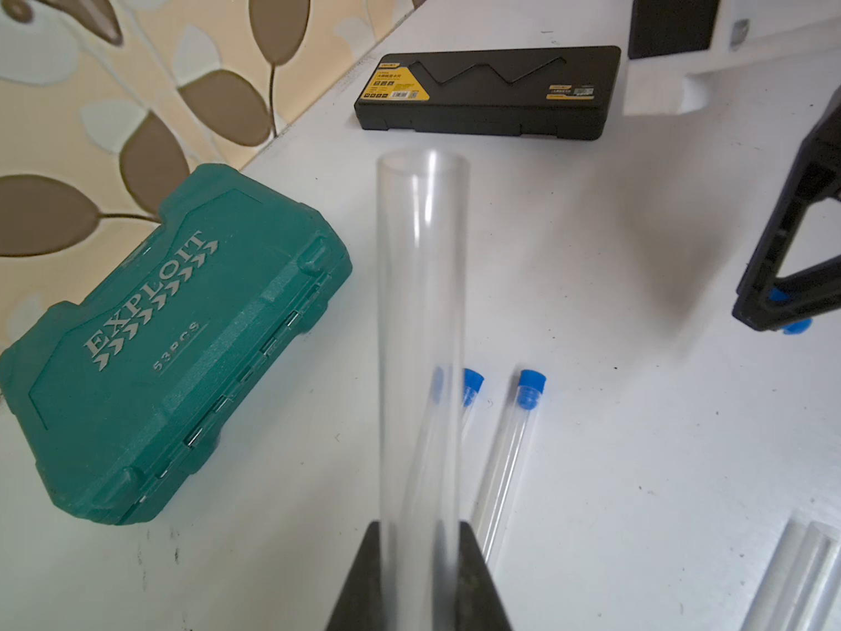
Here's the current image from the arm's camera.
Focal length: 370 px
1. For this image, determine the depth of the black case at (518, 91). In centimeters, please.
Estimated at 33.1 centimeters.
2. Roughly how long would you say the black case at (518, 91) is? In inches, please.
close to 9.3 inches
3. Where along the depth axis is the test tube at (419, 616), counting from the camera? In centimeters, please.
Around 7.3 centimeters.
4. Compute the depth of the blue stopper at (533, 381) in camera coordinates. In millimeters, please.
Its depth is about 228 millimeters.
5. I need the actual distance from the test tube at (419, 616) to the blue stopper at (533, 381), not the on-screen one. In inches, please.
6.7 inches or so.
